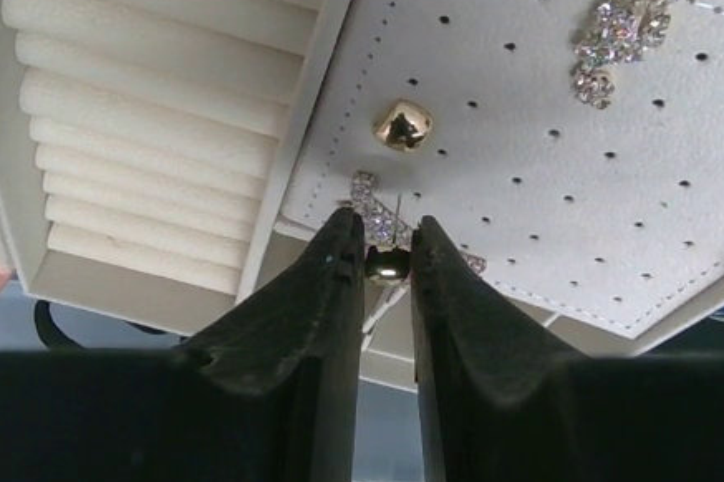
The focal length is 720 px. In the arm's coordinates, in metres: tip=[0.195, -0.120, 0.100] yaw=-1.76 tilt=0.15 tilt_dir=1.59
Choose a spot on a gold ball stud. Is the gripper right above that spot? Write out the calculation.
Gold ball stud: at (403, 126)
Spot straight below the gripper: (392, 184)
Offset right in the picture ≈ 0.002 m
Offset up in the picture ≈ 0.021 m
Picture right, in the arm's axes = (cos(yaw), sin(yaw)) = (cos(-1.76), sin(-1.76)) = (-0.188, -0.982)
Picture up, in the arm's axes = (-sin(yaw), cos(yaw)) = (0.982, -0.188)
Move = offset right * picture right + offset up * picture up = 0.002 * (-0.188, -0.982) + 0.021 * (0.982, -0.188) = (0.020, -0.006) m
New position = tip + move = (0.195, -0.120) + (0.020, -0.006) = (0.215, -0.126) m
Distance to move = sqrt(0.020^2 + (-0.006)^2) = 0.021 m
Lined up (within 0.02 m)? 0.021 >= 0.02, so no
